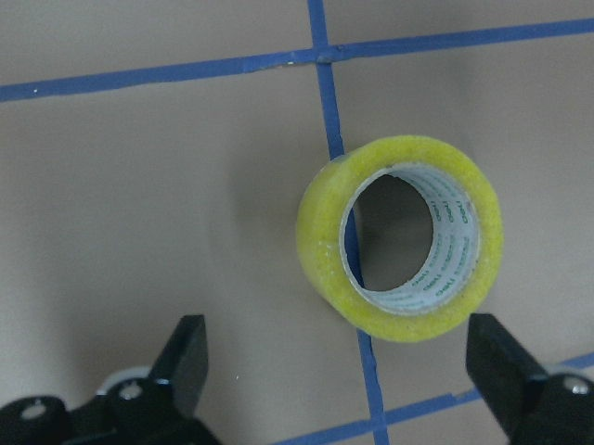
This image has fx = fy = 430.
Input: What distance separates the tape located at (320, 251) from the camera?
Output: 21.6 cm.
